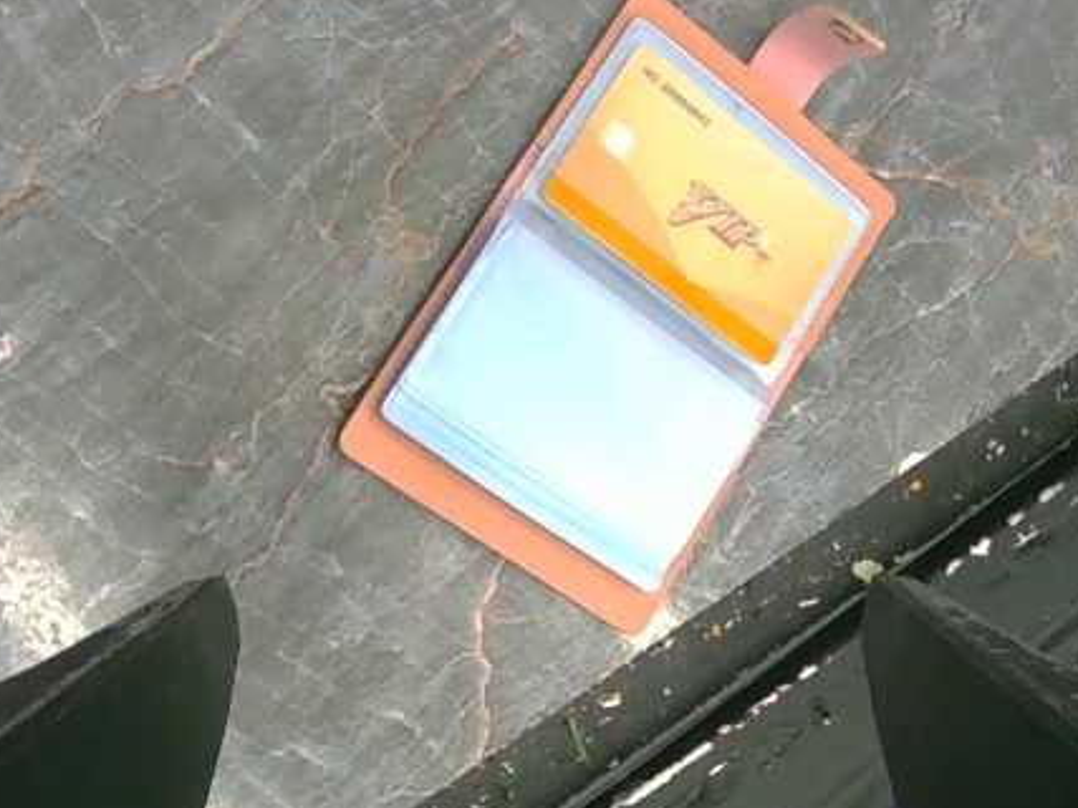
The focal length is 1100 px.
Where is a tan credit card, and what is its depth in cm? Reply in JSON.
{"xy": [667, 183], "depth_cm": 31.1}
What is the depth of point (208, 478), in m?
0.284
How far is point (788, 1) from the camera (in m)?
0.329
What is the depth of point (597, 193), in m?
0.305
